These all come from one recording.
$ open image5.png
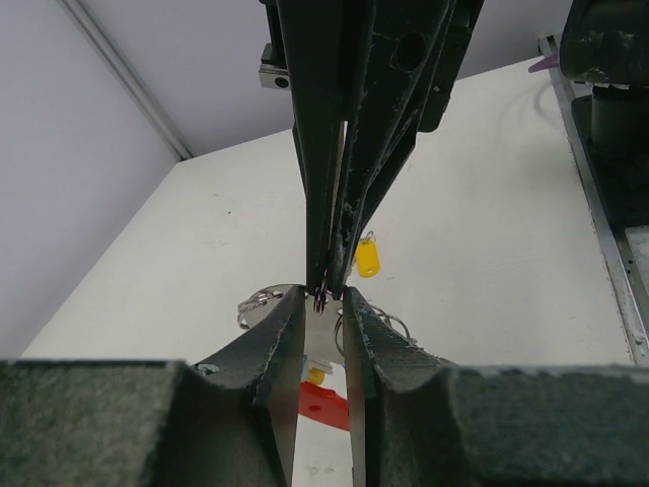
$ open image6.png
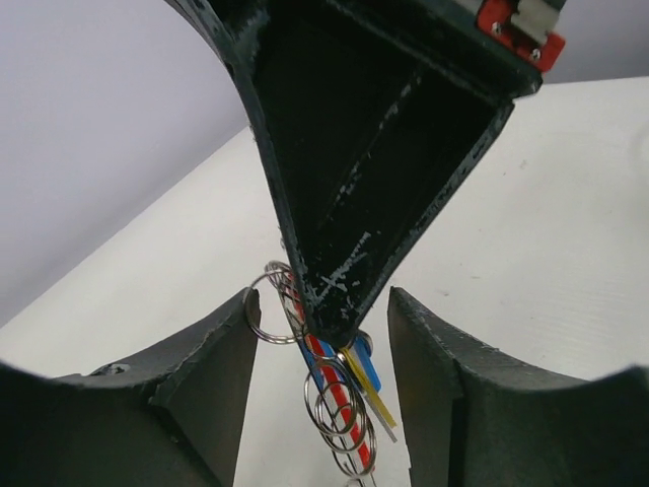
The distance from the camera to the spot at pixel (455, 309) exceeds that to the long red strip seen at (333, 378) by 19.5 centimeters.
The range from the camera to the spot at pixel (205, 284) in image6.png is 44.8 centimeters.
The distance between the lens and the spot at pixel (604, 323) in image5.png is 26.4 centimeters.
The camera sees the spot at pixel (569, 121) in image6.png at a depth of 46.6 centimeters.
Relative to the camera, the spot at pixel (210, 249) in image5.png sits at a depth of 54.4 centimeters.
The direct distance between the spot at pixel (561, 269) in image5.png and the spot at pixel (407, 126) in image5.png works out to 22.2 centimeters.
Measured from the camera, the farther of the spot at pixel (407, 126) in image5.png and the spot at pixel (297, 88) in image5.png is the spot at pixel (407, 126) in image5.png.
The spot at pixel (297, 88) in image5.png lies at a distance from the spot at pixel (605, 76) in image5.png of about 29.5 centimeters.
